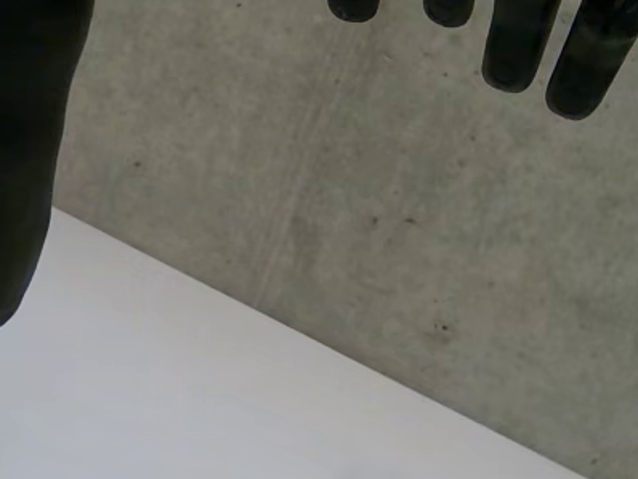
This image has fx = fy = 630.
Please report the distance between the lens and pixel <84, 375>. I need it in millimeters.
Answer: It's roughly 538 mm from the lens.
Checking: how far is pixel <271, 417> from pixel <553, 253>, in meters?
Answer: It comes to 0.312 m.
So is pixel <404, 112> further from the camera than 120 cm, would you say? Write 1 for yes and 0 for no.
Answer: 0
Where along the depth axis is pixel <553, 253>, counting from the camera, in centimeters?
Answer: It's 61.4 cm away.
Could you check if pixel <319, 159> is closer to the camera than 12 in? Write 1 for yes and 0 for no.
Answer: 0
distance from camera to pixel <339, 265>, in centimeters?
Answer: About 69.9 cm.
